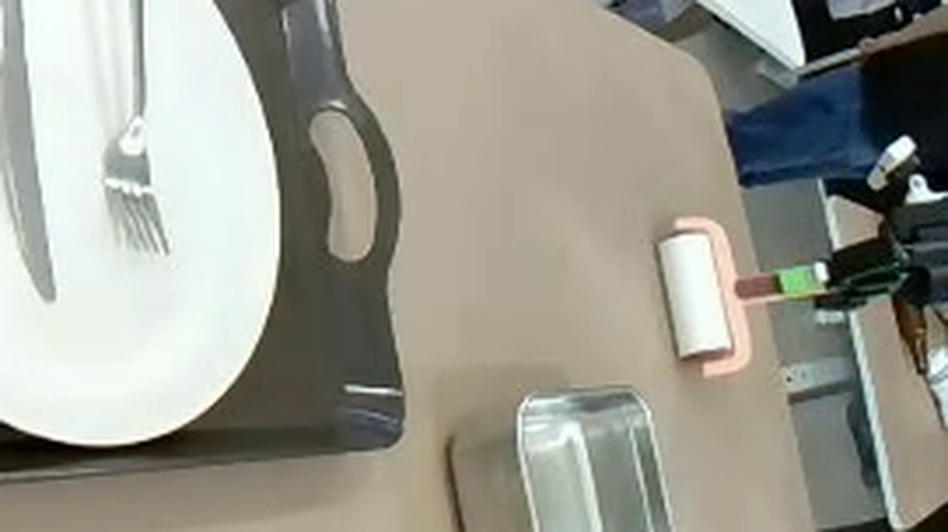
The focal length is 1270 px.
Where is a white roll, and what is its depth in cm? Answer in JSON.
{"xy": [690, 260], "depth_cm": 106.0}
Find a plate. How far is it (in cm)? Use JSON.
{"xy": [145, 341], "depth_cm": 50.9}
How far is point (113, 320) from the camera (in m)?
0.501
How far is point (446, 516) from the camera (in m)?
0.699
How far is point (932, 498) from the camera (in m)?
2.364
